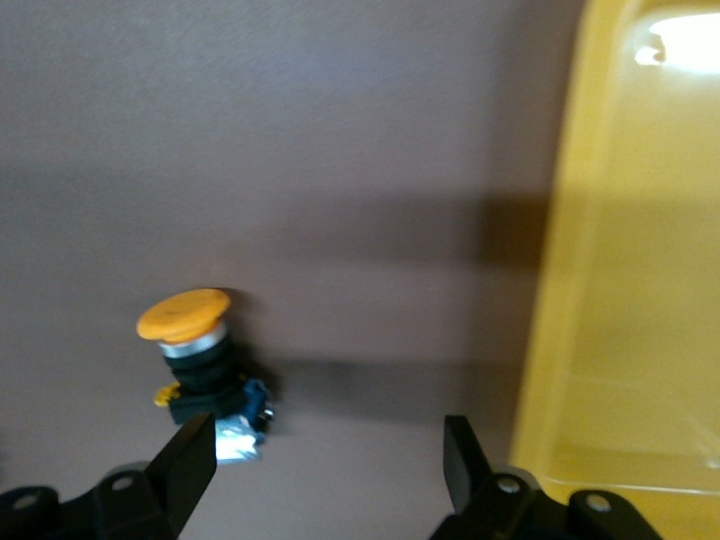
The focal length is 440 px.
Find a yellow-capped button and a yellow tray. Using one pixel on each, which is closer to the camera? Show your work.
Yellow-capped button: pixel (183, 317), depth ≈ 17.6 cm
Yellow tray: pixel (621, 399), depth ≈ 20.4 cm
Compare the depths: 17.6 < 20.4
Closer: yellow-capped button
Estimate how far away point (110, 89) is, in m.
0.179
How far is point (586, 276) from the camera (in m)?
0.186
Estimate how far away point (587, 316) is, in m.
0.191
